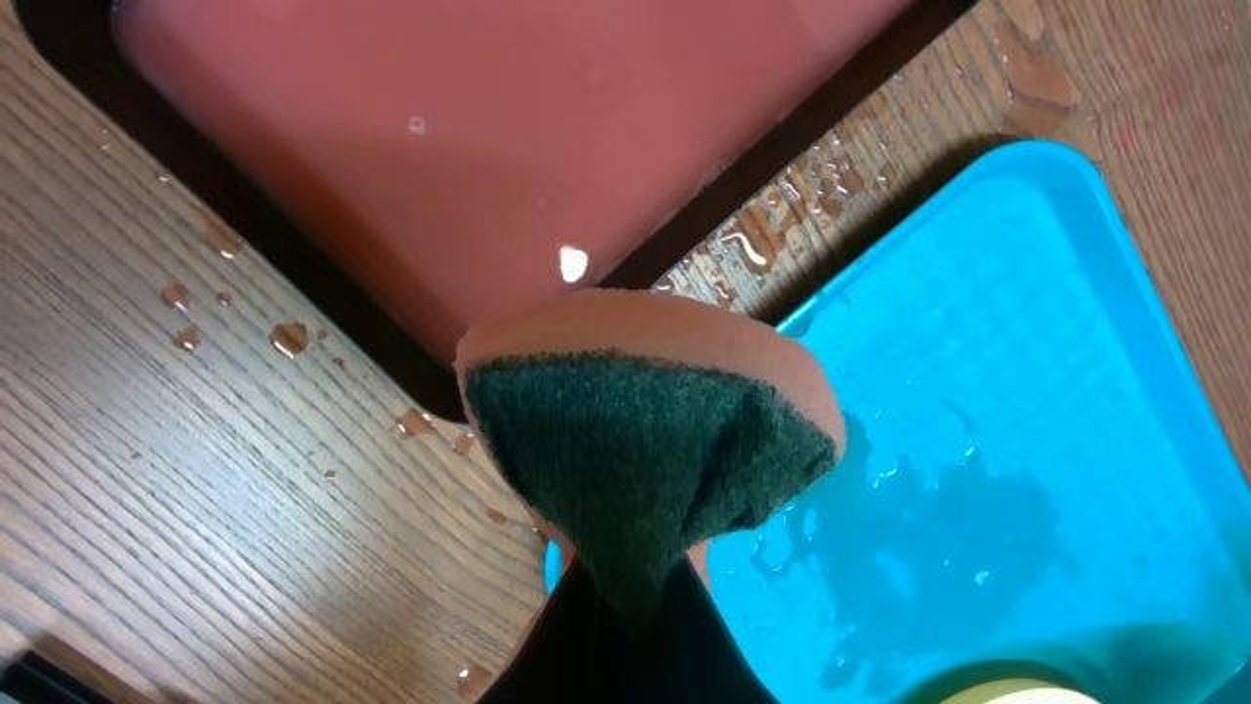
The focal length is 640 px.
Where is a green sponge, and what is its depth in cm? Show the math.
Position in the image: (653, 450)
Edges: (539, 512), (706, 370)
Size in pixels = sqrt((706 - 539)**2 + (512 - 370)**2) = 219 px
Real size ~ 2.7 cm
Distance from the camera = focal length * real size / size in pixels = 640 * 2.7 / 219 = 7.9 cm
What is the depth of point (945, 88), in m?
0.266
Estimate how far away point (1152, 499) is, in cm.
34.3
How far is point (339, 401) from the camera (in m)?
0.251
